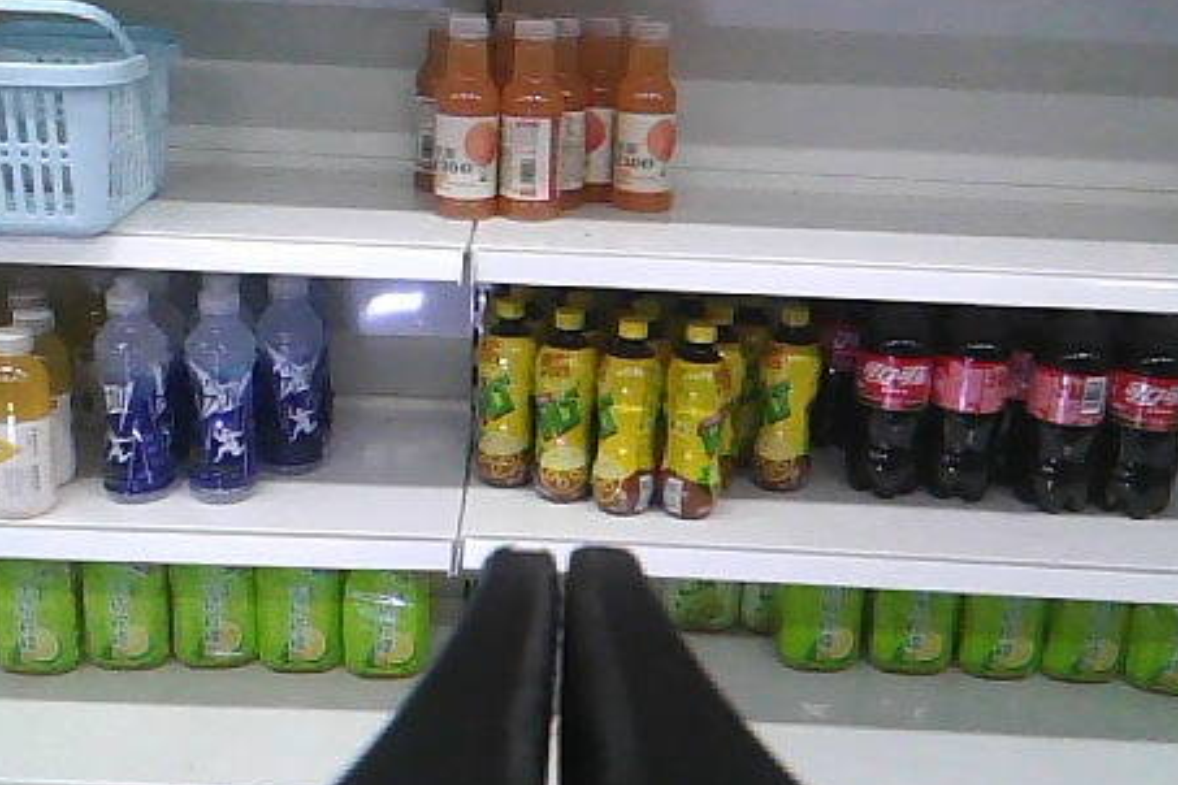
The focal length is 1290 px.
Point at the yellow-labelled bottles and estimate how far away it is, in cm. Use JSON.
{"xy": [630, 406], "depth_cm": 129.0}
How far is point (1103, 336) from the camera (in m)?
1.354
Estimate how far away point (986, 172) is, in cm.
150.8
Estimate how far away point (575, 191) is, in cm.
135.6
